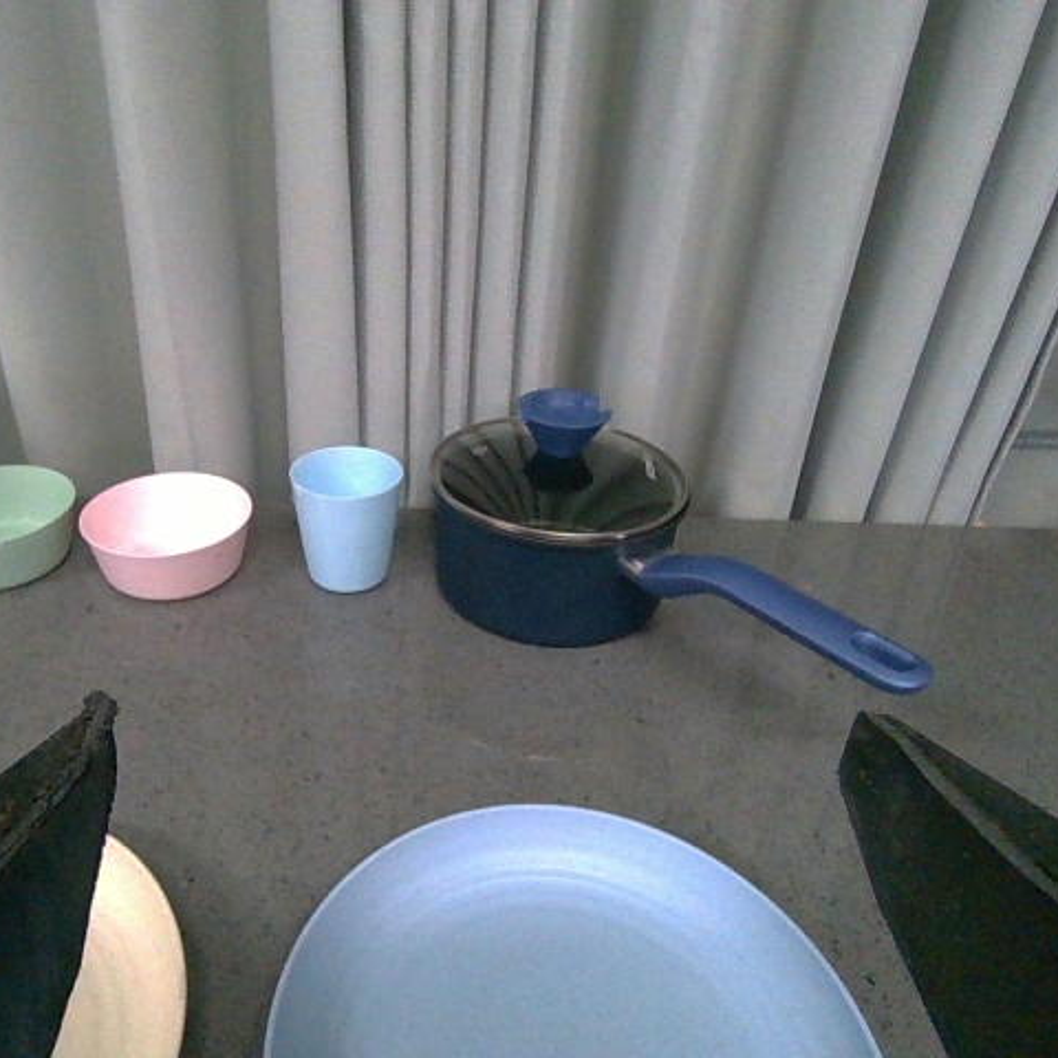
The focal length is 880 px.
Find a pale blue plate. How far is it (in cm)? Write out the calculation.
Location: (574, 935)
Opposite edges: (303, 931), (801, 931)
Apparent size = 801 - 303 = 498 px
Real size ≈ 20.1 cm
Depth = focal length · real size / apparent size = 880 · 20.1 / 498 = 35.5 cm
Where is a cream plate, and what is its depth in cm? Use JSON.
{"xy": [139, 973], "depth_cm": 33.6}
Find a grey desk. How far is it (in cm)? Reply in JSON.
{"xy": [358, 686], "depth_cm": 51.8}
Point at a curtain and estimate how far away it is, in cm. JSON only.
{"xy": [358, 219], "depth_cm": 57.8}
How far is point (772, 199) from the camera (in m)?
0.586
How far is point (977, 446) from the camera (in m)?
0.642
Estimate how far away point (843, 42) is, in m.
0.514
